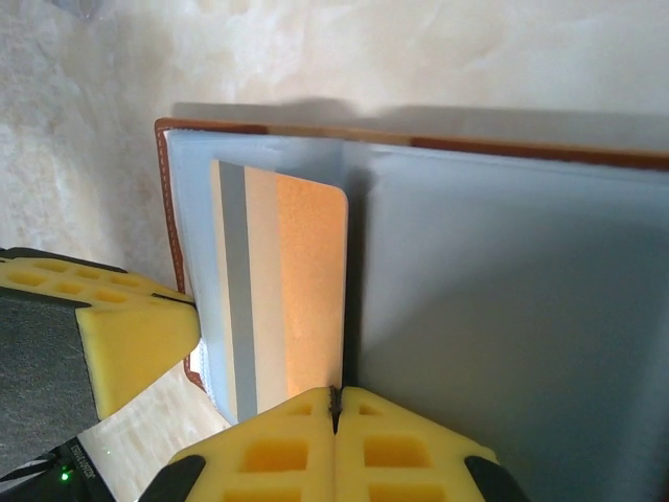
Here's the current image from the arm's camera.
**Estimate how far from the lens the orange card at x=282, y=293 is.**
The orange card at x=282, y=293 has a depth from the camera of 9.8 centimetres.

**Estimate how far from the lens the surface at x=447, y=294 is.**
The surface at x=447, y=294 has a depth from the camera of 7.2 centimetres.

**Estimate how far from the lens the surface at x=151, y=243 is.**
The surface at x=151, y=243 has a depth from the camera of 17.7 centimetres.

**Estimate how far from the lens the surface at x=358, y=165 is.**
The surface at x=358, y=165 has a depth from the camera of 8.0 centimetres.

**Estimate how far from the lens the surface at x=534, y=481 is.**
The surface at x=534, y=481 has a depth from the camera of 6.9 centimetres.

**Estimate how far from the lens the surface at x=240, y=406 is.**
The surface at x=240, y=406 has a depth from the camera of 12.8 centimetres.

